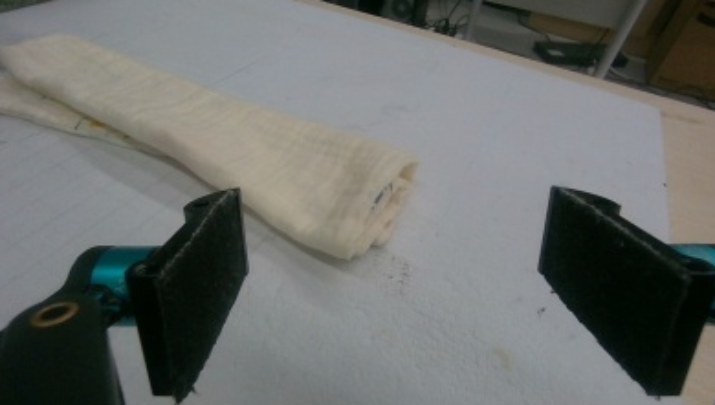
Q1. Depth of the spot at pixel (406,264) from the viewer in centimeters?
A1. roughly 20.5cm

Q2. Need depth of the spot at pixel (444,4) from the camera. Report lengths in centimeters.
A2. roughly 242.8cm

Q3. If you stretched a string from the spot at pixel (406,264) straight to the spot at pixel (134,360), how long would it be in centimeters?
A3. roughly 12.7cm

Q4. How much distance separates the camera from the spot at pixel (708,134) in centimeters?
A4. roughly 33.8cm

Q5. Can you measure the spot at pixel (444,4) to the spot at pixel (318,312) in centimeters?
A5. roughly 264.0cm

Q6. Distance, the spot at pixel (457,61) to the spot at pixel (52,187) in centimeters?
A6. roughly 34.2cm

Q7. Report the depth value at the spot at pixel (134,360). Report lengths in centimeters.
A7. roughly 15.7cm

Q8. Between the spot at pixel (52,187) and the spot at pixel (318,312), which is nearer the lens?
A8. the spot at pixel (318,312)

